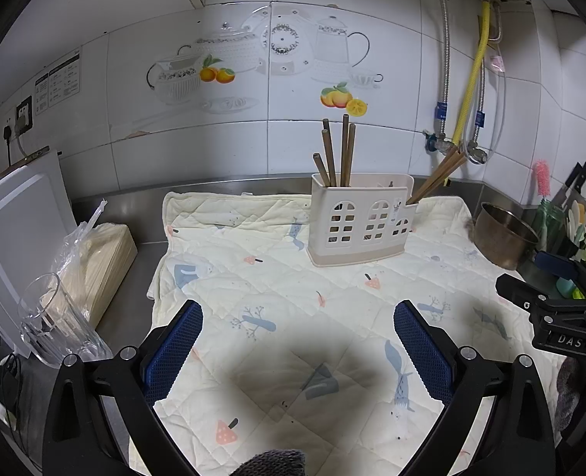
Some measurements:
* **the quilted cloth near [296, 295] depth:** 14 inches
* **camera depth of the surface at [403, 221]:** 15 inches
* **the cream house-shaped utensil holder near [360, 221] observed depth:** 14 inches
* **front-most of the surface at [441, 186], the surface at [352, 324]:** the surface at [352, 324]
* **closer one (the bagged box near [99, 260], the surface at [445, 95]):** the bagged box near [99, 260]
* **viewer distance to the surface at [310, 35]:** 13 inches
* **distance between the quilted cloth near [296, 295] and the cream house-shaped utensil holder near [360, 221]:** 6 inches
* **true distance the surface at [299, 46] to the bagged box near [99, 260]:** 20 inches
